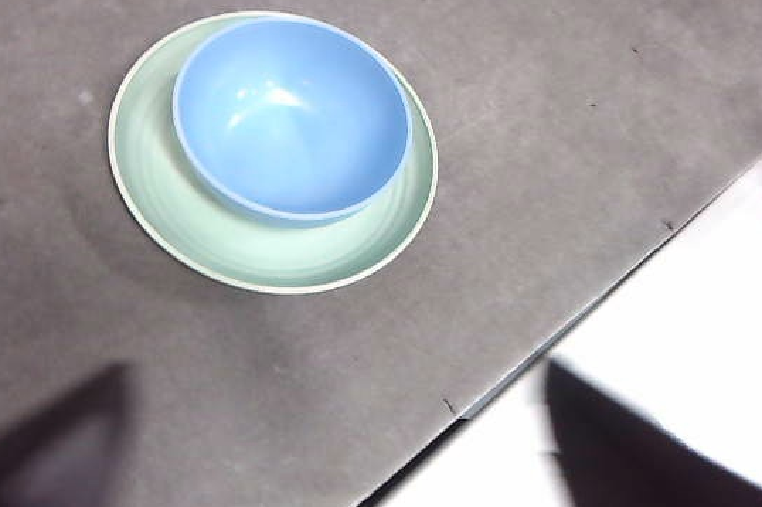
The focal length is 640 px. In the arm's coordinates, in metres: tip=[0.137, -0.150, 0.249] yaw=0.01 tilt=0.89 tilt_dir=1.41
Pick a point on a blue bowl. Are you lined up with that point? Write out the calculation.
Blue bowl: pixel (291, 118)
Where the gripper would land if lowered straight down: (247, 504)
Offset right in the image ≈ 0.013 m
Offset up in the image ≈ 0.232 m
Image right, in the arm's axes = (cos(yaw), sin(yaw)) = (cos(0.01), sin(0.01)) = (1.000, 0.010)
Image up, in the arm's axes = (-sin(yaw), cos(yaw)) = (-0.010, 1.000)
Move = offset right * image right + offset up * image up = 0.013 * (1.000, 0.010) + 0.232 * (-0.010, 1.000) = (0.011, 0.232) m
Target = tip + move = (0.137, -0.150) + (0.011, 0.232) = (0.148, 0.082) m
Length of the move = sqrt(0.011^2 + 0.232^2) = 0.232 m
Lined up (within 0.02 m)? 0.232 >= 0.02, so no
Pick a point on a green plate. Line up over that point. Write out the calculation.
Green plate: pixel (191, 234)
Where the gripper would land if lowered straight down: (247, 504)
Offset right in the image ≈ -0.042 m
Offset up in the image ≈ 0.142 m
Image right, in the arm's axes = (cos(yaw), sin(yaw)) = (cos(0.01), sin(0.01)) = (1.000, 0.010)
Image up, in the arm's axes = (-sin(yaw), cos(yaw)) = (-0.010, 1.000)
Move = offset right * image right + offset up * image up = -0.042 * (1.000, 0.010) + 0.142 * (-0.010, 1.000) = (-0.043, 0.142) m
Target = tip + move = (0.137, -0.150) + (-0.043, 0.142) = (0.094, -0.008) m
Length of the move = sqrt((-0.043)^2 + 0.142^2) = 0.148 m
Already lined up (within 0.02 m)? 0.148 >= 0.02, so no
